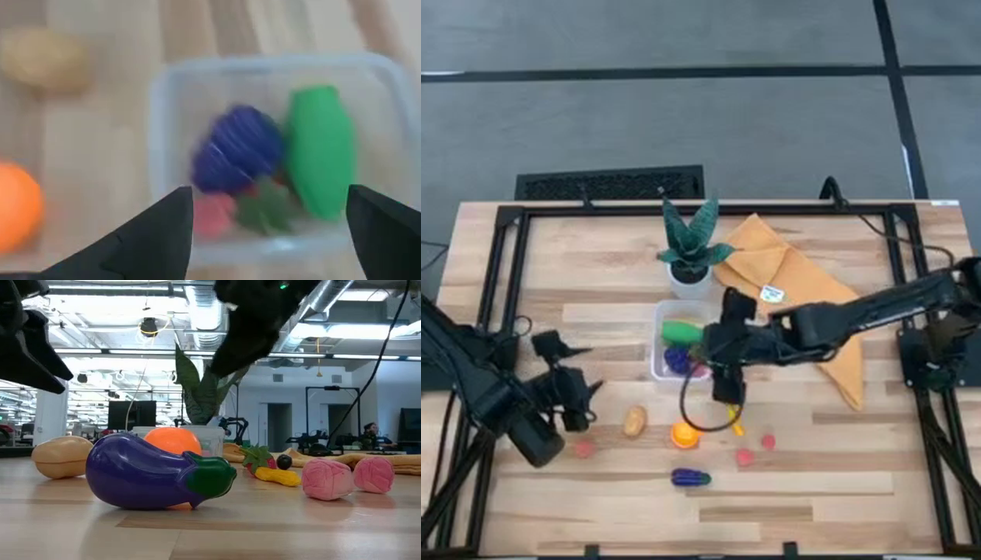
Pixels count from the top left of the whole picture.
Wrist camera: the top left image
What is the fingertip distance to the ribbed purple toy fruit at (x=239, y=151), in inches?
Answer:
4.1 inches.
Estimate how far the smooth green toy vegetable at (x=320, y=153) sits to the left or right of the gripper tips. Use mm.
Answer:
41 millimetres right.
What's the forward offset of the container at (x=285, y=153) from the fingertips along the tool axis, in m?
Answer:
0.112 metres.
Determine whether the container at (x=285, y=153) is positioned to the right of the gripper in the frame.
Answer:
Yes.
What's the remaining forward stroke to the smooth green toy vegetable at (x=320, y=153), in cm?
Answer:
10.8 centimetres.
